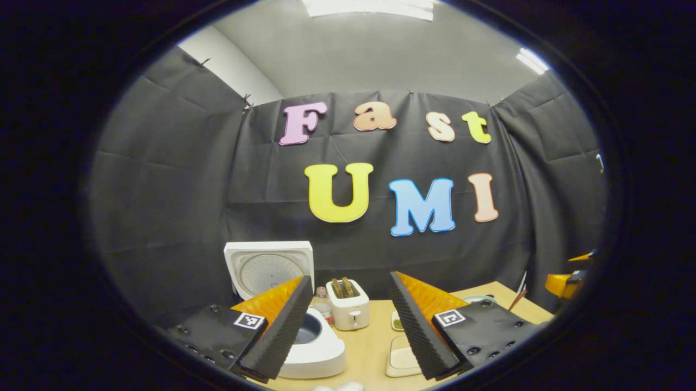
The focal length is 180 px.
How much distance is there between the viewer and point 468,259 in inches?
26.27

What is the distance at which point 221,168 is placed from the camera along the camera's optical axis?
2.674 feet

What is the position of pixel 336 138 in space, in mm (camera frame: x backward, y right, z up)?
(-922, -61, 371)

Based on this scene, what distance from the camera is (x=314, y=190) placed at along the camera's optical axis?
86.8 cm

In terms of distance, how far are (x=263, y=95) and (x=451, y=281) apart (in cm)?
274.7

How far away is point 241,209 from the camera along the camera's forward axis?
852mm

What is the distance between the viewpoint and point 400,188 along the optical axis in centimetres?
83.4

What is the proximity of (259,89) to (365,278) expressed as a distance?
8.135ft

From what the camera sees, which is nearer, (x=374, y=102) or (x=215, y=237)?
(x=215, y=237)

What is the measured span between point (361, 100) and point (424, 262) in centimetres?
113.9

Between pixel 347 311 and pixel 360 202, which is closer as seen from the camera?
pixel 347 311

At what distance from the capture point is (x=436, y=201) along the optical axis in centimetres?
79.3

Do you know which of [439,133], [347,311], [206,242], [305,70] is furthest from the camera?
[305,70]

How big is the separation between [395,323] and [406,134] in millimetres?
1050

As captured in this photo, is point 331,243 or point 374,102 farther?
point 374,102

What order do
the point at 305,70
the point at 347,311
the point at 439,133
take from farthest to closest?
the point at 305,70
the point at 439,133
the point at 347,311

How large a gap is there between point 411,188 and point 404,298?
0.793 metres

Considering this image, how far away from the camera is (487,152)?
0.787m

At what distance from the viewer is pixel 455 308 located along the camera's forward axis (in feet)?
0.217

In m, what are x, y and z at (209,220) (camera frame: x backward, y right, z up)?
(-0.695, -0.733, -0.143)

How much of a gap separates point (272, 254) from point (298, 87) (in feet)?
8.549

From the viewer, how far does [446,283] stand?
0.668 m

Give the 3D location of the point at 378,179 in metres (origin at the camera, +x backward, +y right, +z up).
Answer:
(-0.862, 0.154, 0.100)
